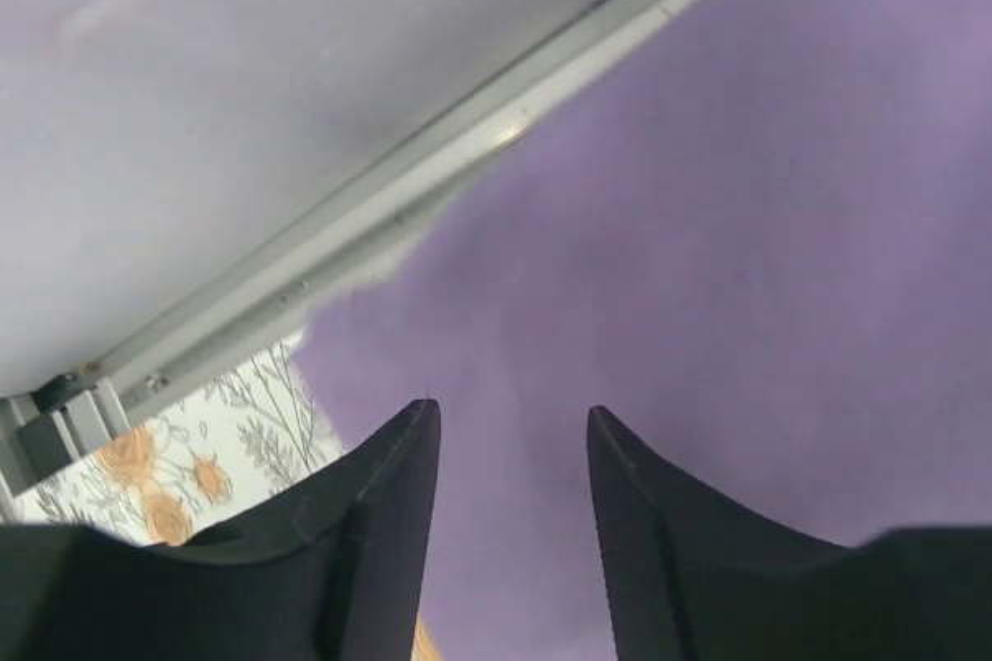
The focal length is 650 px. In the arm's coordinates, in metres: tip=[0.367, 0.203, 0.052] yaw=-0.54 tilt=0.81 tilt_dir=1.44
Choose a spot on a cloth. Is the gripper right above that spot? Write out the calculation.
Cloth: pixel (774, 245)
Where the gripper would land: (552, 392)
Offset right in the image ≈ 0.054 m
Offset up in the image ≈ 0.040 m
Image right, in the arm's axes = (cos(yaw), sin(yaw)) = (cos(-0.54), sin(-0.54)) = (0.858, -0.514)
Image up, in the arm's axes = (-sin(yaw), cos(yaw)) = (0.514, 0.858)
Move = offset right × image right + offset up × image up = 0.054 × (0.858, -0.514) + 0.040 × (0.514, 0.858) = (0.067, 0.007) m
Target = tip + move = (0.367, 0.203) + (0.067, 0.007) = (0.434, 0.210) m
Distance to move = √(0.067² + 0.007²) = 0.067 m
Lined up (within 0.02 m)? 0.067 ≥ 0.02, so no
